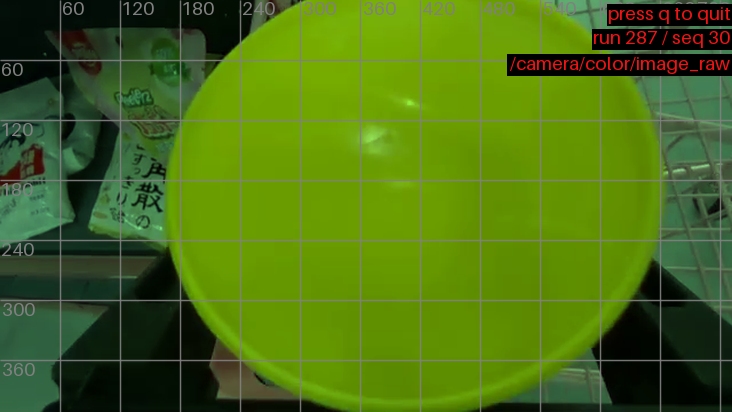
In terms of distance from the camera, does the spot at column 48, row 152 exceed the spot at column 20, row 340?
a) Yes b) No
b
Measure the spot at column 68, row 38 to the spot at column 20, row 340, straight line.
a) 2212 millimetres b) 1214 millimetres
b
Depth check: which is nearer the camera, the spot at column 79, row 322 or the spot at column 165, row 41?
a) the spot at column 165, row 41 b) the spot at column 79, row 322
a
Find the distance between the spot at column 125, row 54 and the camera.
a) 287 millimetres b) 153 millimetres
a
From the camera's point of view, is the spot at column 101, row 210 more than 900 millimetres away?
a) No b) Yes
a
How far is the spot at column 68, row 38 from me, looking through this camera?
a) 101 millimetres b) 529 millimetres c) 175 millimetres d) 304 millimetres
d
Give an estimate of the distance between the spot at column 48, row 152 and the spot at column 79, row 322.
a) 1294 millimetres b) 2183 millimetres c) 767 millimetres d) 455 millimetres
c
